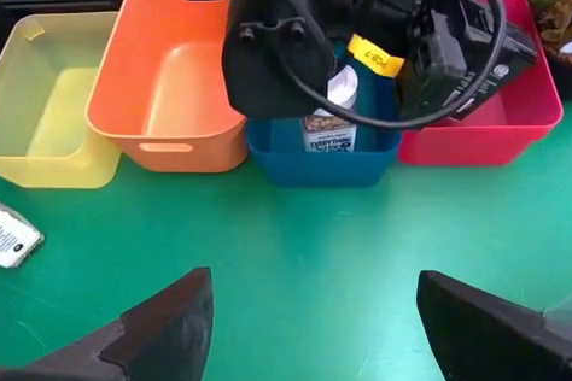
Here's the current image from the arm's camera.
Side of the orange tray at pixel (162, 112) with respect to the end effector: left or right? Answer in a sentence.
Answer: To line up with the orange tray at pixel (162, 112), the gripper must shift left.
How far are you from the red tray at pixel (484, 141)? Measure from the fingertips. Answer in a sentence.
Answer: Measured from the fingertips, the red tray at pixel (484, 141) is 29 cm away.
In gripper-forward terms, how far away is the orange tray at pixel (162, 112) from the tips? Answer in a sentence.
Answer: The fingertips would draw even with the orange tray at pixel (162, 112) after a forward move of 35 cm.
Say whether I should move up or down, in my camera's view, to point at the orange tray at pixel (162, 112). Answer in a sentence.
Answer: In the wrist camera frame, the gripper points at the orange tray at pixel (162, 112) by going up.
